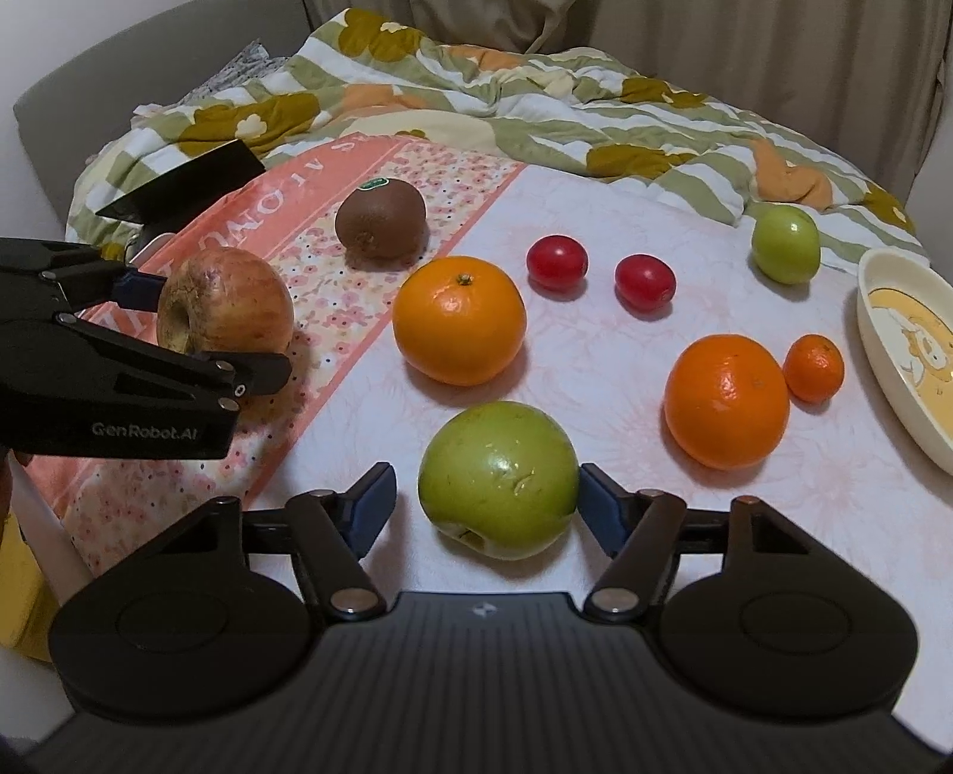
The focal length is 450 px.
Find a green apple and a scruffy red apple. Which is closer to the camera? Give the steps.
Green apple: at (498, 484), depth: about 12.3 cm
Scruffy red apple: at (223, 299), depth: about 15.6 cm
Depths: 12.3 < 15.6
Answer: green apple
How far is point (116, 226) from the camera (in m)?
0.661
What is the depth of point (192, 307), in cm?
15.5
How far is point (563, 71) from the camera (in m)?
0.909
